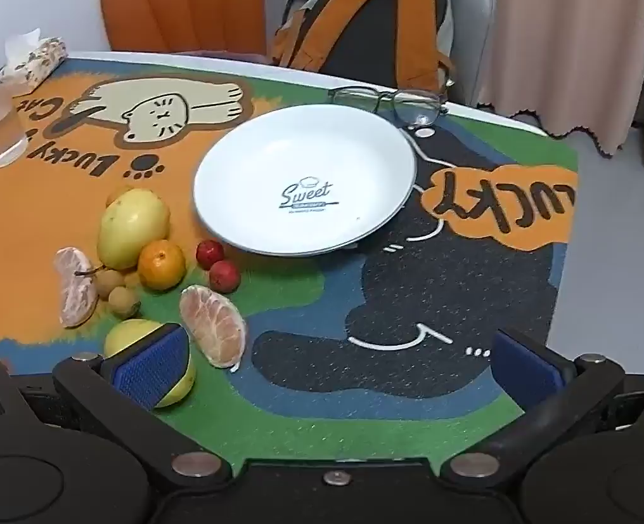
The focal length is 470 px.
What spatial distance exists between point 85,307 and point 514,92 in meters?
1.656

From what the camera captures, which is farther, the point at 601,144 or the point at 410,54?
the point at 601,144

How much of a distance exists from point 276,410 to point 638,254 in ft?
4.458

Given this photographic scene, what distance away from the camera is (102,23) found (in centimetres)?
110.0

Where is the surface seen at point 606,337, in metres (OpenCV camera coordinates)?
(0.758, 0.219, 1.094)

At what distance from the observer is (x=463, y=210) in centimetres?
42.2

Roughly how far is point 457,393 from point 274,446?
0.435 feet

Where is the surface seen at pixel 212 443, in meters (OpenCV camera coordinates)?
(-0.077, 0.129, 0.312)

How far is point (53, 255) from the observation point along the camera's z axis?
44.6 centimetres

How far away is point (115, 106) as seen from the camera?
62.8cm

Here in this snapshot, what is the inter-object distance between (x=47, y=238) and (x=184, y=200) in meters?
0.169

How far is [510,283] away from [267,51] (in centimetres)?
103.1

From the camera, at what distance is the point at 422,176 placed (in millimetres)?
456

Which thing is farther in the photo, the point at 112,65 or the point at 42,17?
the point at 42,17

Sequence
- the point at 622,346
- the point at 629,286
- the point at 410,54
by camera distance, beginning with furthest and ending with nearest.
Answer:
the point at 629,286 > the point at 622,346 > the point at 410,54

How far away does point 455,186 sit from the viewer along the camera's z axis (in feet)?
1.451

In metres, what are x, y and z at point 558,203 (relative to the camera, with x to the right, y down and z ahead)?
(0.227, -0.052, 0.413)

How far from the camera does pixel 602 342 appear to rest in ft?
3.580

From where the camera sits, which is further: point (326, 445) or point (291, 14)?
point (291, 14)

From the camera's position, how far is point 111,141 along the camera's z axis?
56.6cm

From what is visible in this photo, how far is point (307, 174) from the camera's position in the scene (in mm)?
466

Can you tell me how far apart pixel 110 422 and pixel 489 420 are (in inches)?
11.33

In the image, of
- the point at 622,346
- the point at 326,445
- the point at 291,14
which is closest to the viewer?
the point at 326,445
